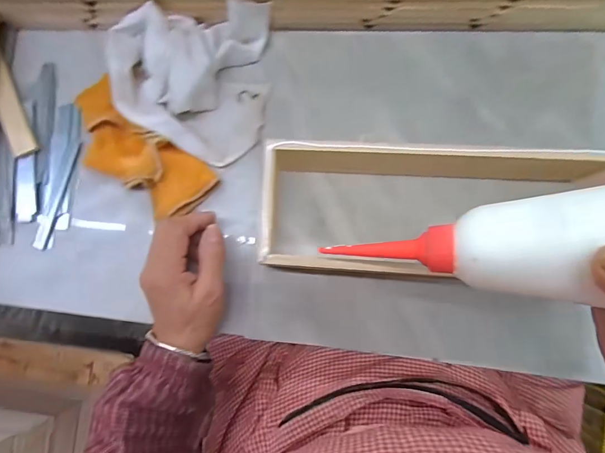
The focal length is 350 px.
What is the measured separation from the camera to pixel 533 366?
33.3 cm

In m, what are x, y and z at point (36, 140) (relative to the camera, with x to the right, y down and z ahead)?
(-0.274, -0.088, 0.350)

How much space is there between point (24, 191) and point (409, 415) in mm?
429

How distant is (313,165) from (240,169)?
7.4cm

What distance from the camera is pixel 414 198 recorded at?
329 millimetres

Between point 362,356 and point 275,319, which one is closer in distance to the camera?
point 275,319

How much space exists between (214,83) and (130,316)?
0.243m

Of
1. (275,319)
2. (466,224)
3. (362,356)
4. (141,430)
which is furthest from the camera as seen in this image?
(362,356)

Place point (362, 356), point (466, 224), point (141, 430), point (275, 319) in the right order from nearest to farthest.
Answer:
point (466, 224), point (141, 430), point (275, 319), point (362, 356)

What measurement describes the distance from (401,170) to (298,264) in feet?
0.436

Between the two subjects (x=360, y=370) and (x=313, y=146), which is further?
(x=360, y=370)

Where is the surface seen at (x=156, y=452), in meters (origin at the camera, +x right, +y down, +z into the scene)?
(-0.114, 0.176, 0.258)

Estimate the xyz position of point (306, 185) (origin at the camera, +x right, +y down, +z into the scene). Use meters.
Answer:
(0.002, -0.038, 0.339)

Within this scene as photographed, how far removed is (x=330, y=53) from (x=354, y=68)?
1.13 inches

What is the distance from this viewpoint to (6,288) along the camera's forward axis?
1.082 feet

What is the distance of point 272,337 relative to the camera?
32.3cm

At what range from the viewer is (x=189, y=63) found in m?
0.323

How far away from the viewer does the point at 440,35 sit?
0.363 metres

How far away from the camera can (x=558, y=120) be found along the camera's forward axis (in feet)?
1.162

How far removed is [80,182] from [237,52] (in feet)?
0.673

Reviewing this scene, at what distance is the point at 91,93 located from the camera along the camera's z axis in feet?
1.203

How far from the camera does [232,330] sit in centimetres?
32.6

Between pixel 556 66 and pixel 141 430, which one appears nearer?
pixel 141 430
